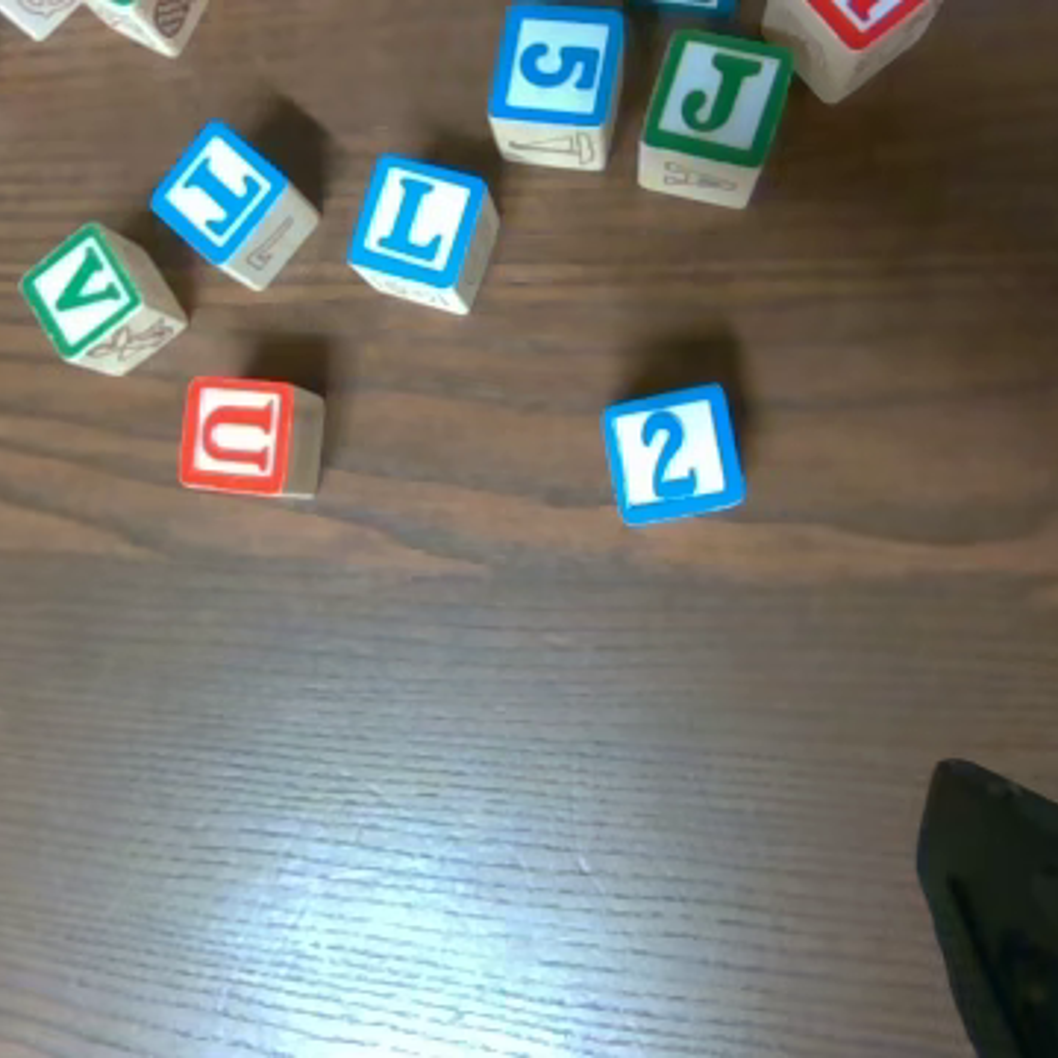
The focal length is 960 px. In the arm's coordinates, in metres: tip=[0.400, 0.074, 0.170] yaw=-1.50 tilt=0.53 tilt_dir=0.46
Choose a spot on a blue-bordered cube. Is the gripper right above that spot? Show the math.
Blue-bordered cube: pixel (668, 430)
Where the gripper would land: (538, 684)
Offset right in the picture ≈ 0.034 m
Offset up in the picture ≈ 0.066 m
Picture right, in the arm's axes = (cos(yaw), sin(yaw)) = (cos(-1.50), sin(-1.50)) = (0.071, -0.997)
Picture up, in the arm's axes = (-sin(yaw), cos(yaw)) = (0.997, 0.071)
Move = offset right × picture right + offset up × picture up = 0.034 × (0.071, -0.997) + 0.066 × (0.997, 0.071) = (0.068, -0.029) m
New position = tip + move = (0.400, 0.074) + (0.068, -0.029) = (0.468, 0.045) m
Distance to move = √(0.068² + (-0.029)²) = 0.074 m
Lined up (within 0.02 m)? 0.074 ≥ 0.02, so no
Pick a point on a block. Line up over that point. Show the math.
Block: pixel (224, 201)
Where the gripper would land: (538, 684)
Offset right in the picture ≈ -0.081 m
Offset up in the picture ≈ 0.131 m
Picture right, in the arm's axes = (cos(yaw), sin(yaw)) = (cos(-1.50), sin(-1.50)) = (0.071, -0.997)
Picture up, in the arm's axes = (-sin(yaw), cos(yaw)) = (0.997, 0.071)
Move = offset right × picture right + offset up × picture up = -0.081 × (0.071, -0.997) + 0.131 × (0.997, 0.071) = (0.125, 0.090) m
New position = tip + move = (0.400, 0.074) + (0.125, 0.090) = (0.525, 0.164) m
Distance to move = √(0.125² + 0.090²) = 0.154 m
Lined up before the move (within 0.02 m)? 0.154 ≥ 0.02, so no
